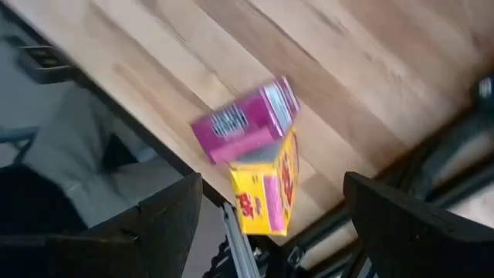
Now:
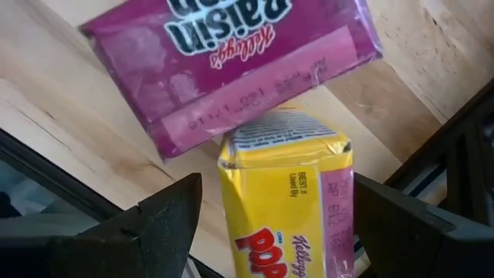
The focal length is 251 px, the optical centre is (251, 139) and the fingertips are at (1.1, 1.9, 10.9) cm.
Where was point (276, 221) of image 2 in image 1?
[248, 190]
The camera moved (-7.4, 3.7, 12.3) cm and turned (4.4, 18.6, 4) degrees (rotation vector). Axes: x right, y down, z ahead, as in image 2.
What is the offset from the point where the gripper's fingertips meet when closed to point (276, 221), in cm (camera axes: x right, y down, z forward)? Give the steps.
In image 1: (248, 190)
Lens distortion: small
With the camera's turn undone = (248, 190) rotated by (-4.4, -18.6, -4) degrees = (167, 217)
Disparity in x = 167 − 276 = -109 px
Pixels from centre = 167 − 251 = -84 px
Depth = (focal length × move right − pixels from centre × move ahead) / disparity = (251 × (-7.4) − (-84) × 12.3) / (-109) = (-1857.4 − (-1033.2)) / (-109) = -824.2 / (-109) = 7.6 cm
Right of the camera = (x − centre x) × depth / focal length = (276 − 251) × 7.6 / 251 = 0.8 cm
Down from the camera = (y − centre y) × depth / focal length = (221 − 139) × 7.6 / 251 = 2.5 cm
From the fingertips = (right, down, depth) − fingertips = (0.8, 2.5, 7.6) − (1.1, 1.9, 10.9) = (-0.3, 0.6, -3.3) cm
Between the fingers? maybe
